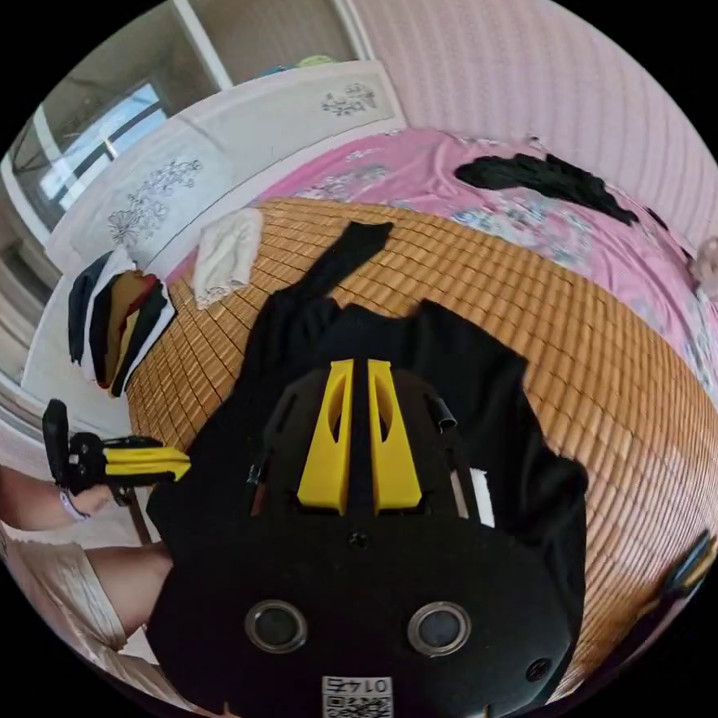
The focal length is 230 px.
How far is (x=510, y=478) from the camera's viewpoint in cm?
17.5

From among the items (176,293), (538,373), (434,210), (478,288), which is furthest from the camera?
(176,293)

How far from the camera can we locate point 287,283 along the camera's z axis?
0.387 m

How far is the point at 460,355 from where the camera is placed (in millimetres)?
241

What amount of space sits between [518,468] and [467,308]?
203 millimetres

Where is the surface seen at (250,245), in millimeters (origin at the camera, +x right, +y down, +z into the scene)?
(-238, -249, 434)

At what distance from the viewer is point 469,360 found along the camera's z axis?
237 mm

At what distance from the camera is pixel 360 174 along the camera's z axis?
1.959 ft

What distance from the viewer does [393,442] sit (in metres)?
0.073

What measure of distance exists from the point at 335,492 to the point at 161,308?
606 mm

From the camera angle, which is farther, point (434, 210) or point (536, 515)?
point (434, 210)

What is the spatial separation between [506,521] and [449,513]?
0.195 meters

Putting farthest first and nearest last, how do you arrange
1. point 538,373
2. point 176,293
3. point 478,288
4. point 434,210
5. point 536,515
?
point 176,293 → point 434,210 → point 478,288 → point 538,373 → point 536,515

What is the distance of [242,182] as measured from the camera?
2.021ft

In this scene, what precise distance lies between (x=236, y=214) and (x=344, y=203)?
0.896ft

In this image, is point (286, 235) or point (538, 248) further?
point (286, 235)

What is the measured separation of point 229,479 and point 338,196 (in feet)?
2.221

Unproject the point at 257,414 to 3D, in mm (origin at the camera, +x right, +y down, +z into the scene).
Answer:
(-128, 69, 264)

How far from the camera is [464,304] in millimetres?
283

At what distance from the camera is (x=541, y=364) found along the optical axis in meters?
0.220

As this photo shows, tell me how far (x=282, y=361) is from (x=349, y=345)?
9.0 cm

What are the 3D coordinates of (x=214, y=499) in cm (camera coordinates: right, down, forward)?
(-18.8, 18.0, 22.7)

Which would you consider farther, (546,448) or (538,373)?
(538,373)
